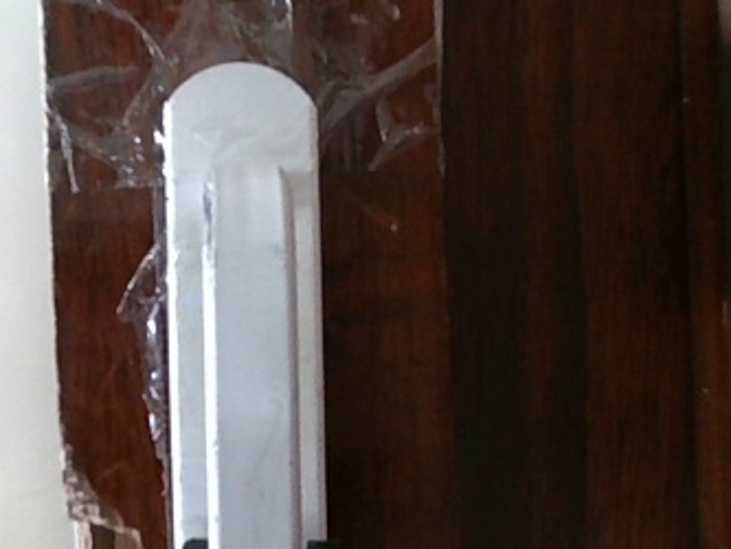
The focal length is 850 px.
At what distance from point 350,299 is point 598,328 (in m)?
0.129

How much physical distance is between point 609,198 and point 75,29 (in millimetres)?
181

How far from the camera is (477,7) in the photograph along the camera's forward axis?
271mm

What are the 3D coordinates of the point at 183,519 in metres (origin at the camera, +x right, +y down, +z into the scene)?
(-0.032, 0.043, 0.148)

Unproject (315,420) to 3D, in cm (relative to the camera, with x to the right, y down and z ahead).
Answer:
(-0.9, 2.5, 14.7)

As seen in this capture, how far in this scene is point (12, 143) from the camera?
0.836 feet

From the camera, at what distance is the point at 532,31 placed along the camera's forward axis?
0.274 metres

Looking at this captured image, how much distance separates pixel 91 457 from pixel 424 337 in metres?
0.074

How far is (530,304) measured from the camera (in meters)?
0.278

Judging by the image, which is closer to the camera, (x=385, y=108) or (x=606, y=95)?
(x=385, y=108)

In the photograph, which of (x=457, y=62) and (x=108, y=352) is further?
(x=457, y=62)

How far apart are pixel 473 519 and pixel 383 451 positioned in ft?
0.339

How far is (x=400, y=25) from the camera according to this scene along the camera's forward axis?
17.2 centimetres

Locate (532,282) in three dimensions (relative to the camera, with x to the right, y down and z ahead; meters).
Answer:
(0.053, 0.002, 0.278)

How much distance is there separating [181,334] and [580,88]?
0.180 metres

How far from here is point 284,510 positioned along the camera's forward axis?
0.133 meters

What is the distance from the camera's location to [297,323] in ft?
0.449

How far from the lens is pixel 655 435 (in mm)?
285

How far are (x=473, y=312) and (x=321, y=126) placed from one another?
12.0 centimetres

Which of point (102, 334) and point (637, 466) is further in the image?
point (637, 466)

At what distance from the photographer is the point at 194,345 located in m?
0.145
